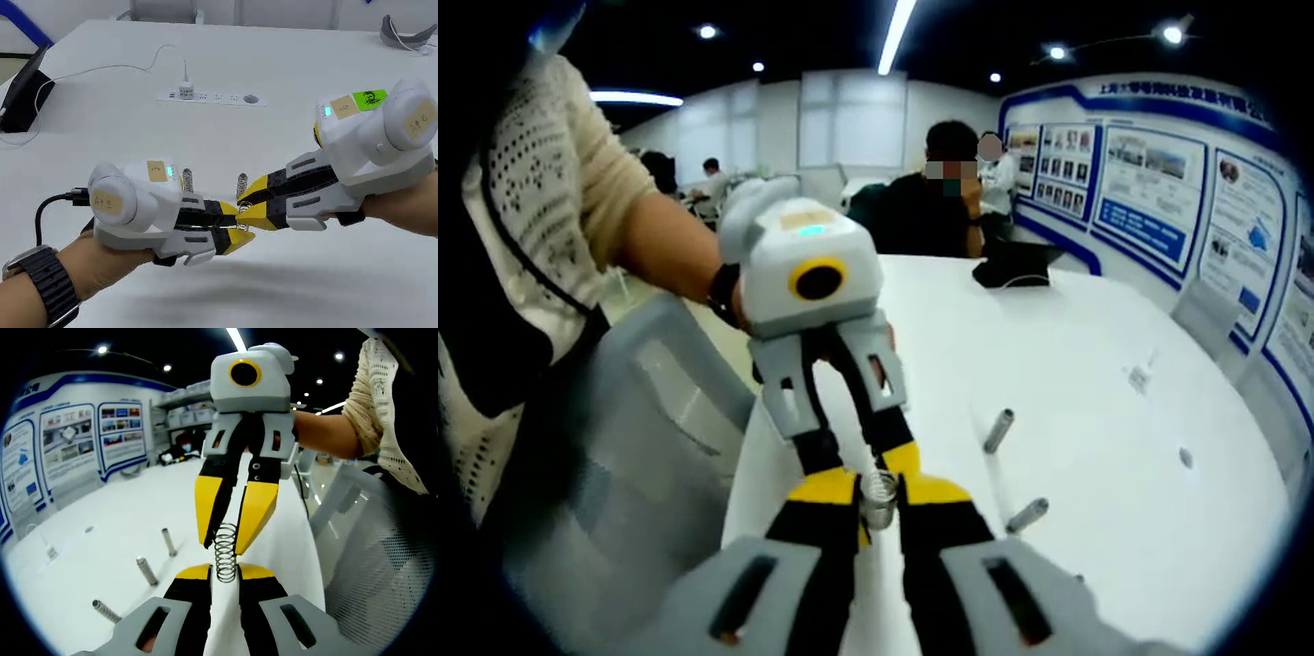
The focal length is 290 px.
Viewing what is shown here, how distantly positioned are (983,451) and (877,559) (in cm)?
15.1

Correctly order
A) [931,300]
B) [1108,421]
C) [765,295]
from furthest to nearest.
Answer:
[931,300] > [1108,421] > [765,295]

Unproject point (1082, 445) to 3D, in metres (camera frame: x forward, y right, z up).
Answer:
(0.265, 0.239, -0.128)

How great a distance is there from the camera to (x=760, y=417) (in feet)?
0.95

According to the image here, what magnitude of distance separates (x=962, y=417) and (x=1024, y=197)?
3962mm

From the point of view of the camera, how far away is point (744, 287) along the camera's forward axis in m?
0.13

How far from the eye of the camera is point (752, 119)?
318.4 cm

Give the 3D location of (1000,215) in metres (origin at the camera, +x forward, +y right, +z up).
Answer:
(2.016, 0.959, 0.989)

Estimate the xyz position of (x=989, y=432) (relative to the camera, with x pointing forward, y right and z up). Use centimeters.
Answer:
(29.0, 11.8, -10.3)

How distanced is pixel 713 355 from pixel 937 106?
4.84 meters

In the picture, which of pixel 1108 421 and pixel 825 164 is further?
pixel 825 164

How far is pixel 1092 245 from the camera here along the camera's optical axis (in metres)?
2.15

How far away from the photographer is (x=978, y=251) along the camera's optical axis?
3.350ft

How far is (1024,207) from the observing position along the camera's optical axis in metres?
3.24

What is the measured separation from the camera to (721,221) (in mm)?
119

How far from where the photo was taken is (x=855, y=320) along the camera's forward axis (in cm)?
17.5

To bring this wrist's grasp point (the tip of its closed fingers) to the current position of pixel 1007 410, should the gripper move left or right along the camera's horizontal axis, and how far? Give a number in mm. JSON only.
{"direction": "right", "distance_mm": 112}

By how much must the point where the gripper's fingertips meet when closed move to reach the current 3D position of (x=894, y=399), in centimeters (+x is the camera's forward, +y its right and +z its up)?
(3.0, 0.3, 2.8)

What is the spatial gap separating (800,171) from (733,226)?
15.152ft

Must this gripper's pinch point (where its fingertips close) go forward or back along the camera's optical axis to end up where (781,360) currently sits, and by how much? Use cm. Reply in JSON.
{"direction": "forward", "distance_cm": 3.0}

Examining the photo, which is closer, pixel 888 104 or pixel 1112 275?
pixel 1112 275

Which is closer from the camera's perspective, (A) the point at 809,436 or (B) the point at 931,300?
(A) the point at 809,436

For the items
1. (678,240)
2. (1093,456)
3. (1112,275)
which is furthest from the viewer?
(1112,275)

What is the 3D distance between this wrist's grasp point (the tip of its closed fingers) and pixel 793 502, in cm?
6.0

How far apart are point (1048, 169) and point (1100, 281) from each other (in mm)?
2846

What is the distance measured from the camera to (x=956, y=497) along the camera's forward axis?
8.1 cm

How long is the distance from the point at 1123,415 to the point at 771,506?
45.8cm
